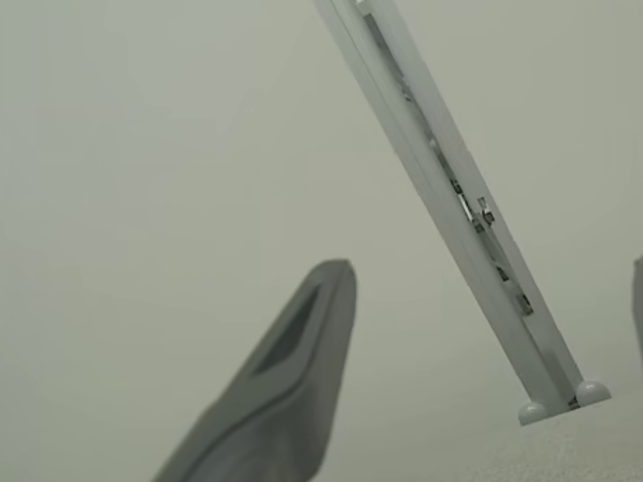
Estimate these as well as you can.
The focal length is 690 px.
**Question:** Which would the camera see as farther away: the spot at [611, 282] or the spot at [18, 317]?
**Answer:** The spot at [18, 317].

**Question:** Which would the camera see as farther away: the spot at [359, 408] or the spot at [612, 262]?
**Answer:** The spot at [359, 408].

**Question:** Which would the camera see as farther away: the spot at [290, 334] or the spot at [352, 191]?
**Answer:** The spot at [352, 191].

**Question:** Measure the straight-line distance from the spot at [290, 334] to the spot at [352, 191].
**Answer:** 28.7 inches.

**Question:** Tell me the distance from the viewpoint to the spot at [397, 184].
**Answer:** 31.2 inches.

